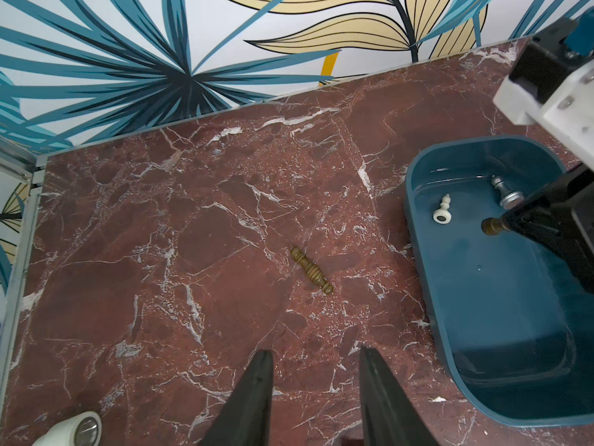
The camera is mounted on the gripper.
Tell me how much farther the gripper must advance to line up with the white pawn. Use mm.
About 219 millimetres along the axis.
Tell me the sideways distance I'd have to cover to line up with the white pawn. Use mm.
For the white pawn: 155 millimetres right.
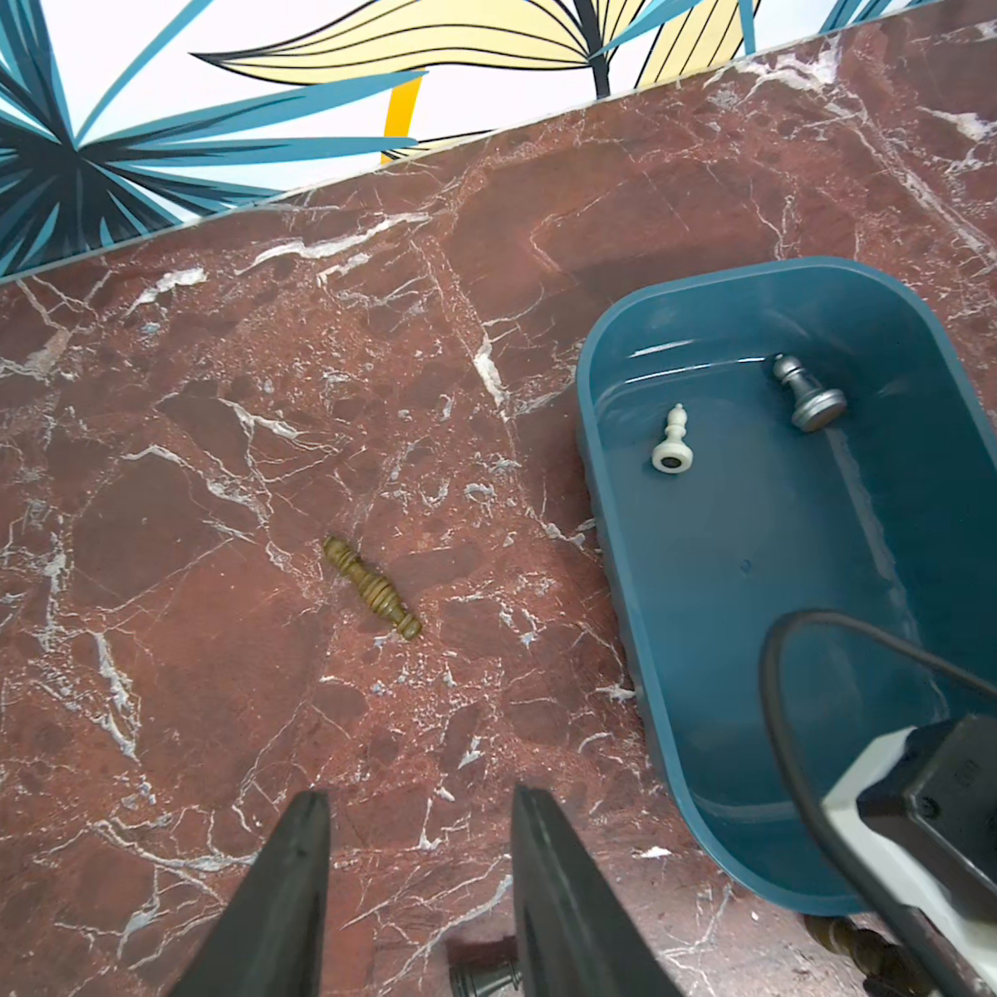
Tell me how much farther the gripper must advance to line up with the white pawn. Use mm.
About 207 millimetres along the axis.
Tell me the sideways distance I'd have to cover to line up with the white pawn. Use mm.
For the white pawn: 132 millimetres right.
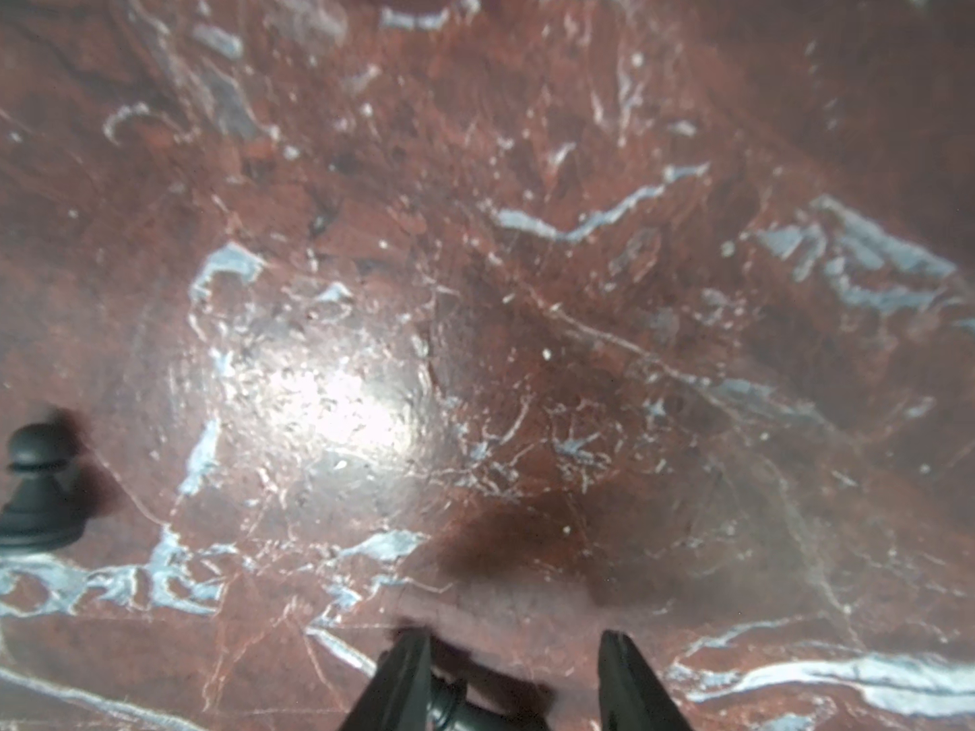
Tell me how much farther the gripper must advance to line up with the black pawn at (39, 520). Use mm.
About 10 millimetres along the axis.
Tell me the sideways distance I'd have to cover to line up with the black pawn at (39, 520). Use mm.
For the black pawn at (39, 520): 98 millimetres left.
